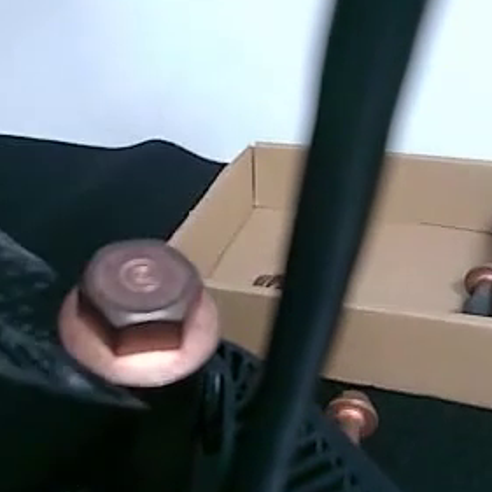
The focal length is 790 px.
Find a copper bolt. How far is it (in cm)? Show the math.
Position in the image: (354, 412)
Opposite edges: (339, 395), (371, 432)
Apparent span = √((371 - 339)² + (432 - 395)²) = 49 px
Physical span ≈ 1.8 cm
Distance from the camera = focal length × physical span / apparent span = 790 × 1.8 / 49 = 29.0 cm
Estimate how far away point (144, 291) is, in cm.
10.2
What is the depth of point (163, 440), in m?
0.113
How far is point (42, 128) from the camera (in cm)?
60.5
